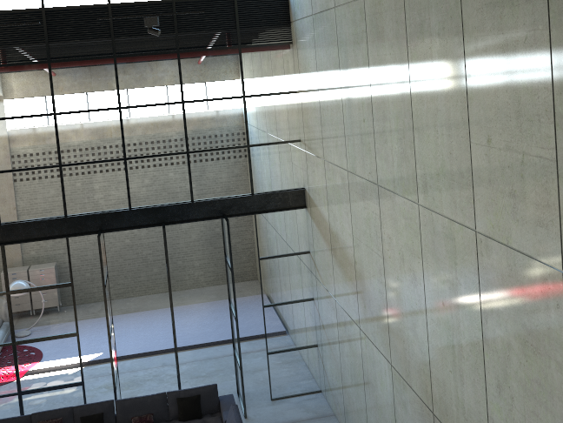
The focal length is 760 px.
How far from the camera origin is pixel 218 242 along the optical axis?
21911 mm

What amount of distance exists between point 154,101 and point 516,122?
28.3 ft

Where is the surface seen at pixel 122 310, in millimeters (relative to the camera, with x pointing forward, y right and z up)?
(20677, -4177, -2566)

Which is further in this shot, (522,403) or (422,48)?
(422,48)

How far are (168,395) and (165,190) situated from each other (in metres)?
3.43

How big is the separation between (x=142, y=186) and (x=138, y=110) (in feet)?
4.38

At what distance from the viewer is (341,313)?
12189 millimetres

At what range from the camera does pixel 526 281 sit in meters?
5.86

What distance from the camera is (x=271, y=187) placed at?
45.4 feet

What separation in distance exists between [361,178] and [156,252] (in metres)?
12.6

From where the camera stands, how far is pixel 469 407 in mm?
7379

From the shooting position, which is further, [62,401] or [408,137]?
[62,401]

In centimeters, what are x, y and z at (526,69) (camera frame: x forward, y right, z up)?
(535, 176, 101)

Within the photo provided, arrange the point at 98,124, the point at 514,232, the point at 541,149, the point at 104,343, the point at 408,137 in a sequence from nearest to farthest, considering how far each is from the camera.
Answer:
the point at 541,149 → the point at 514,232 → the point at 408,137 → the point at 98,124 → the point at 104,343

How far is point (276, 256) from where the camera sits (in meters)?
14.1

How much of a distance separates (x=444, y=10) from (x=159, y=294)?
16.4m

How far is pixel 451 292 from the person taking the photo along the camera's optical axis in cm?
743

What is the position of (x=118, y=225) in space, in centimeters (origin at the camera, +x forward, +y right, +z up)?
(1345, -283, -23)

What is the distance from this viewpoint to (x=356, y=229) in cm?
1064

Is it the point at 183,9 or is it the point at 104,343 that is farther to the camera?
the point at 104,343

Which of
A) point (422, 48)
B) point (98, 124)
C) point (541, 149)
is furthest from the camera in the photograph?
point (98, 124)

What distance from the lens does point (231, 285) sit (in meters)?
14.0

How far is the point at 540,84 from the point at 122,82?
9154mm
